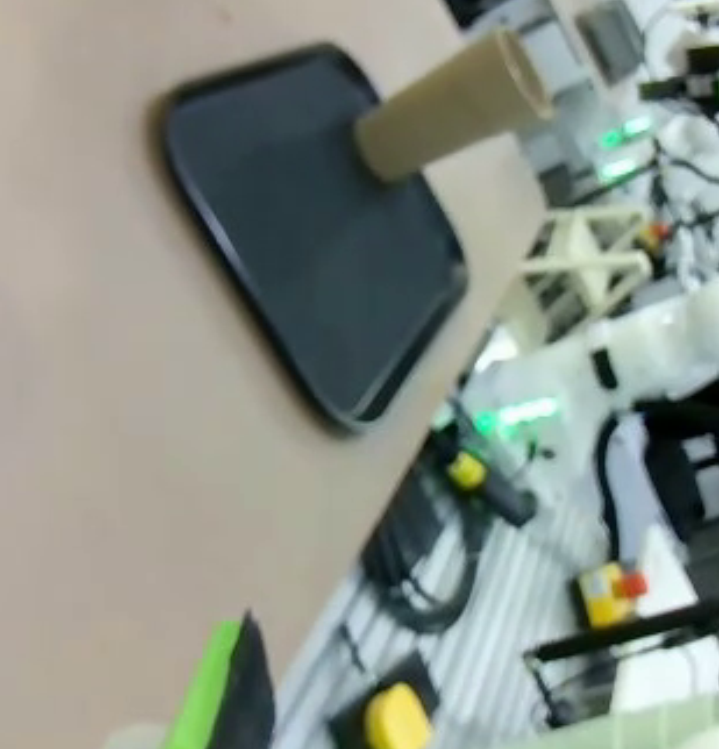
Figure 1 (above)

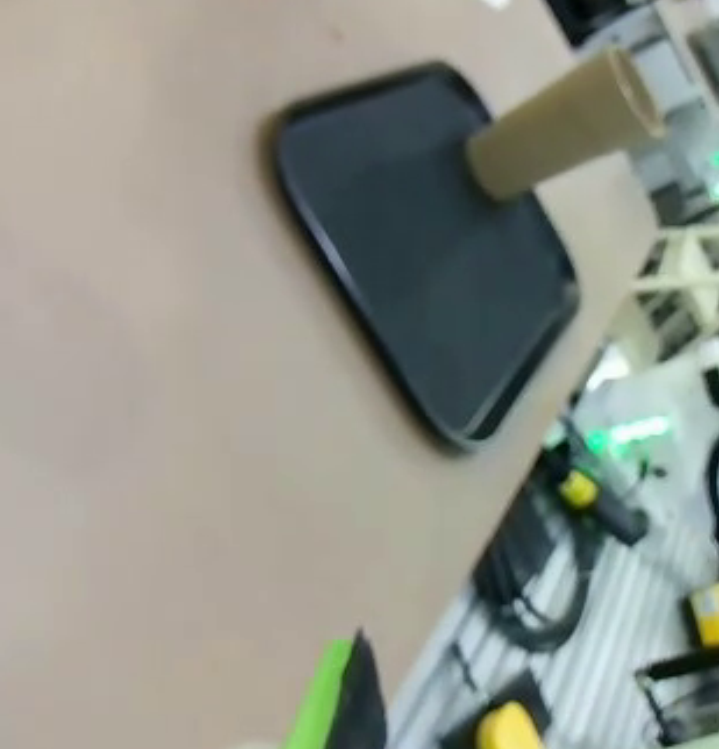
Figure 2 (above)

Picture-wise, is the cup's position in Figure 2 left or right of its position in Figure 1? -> Right.
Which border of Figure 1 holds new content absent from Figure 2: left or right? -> Right.
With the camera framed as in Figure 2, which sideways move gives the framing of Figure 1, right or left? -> Right.
